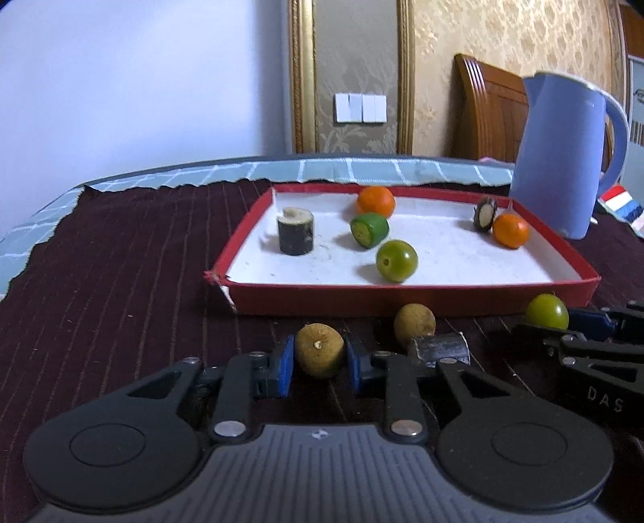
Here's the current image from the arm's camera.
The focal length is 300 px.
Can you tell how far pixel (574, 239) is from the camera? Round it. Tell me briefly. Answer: 32cm from the camera.
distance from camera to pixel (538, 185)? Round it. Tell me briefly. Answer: 33cm from the camera.
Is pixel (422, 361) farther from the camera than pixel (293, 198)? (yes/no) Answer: no
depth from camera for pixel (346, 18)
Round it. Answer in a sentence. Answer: Its depth is about 67cm.
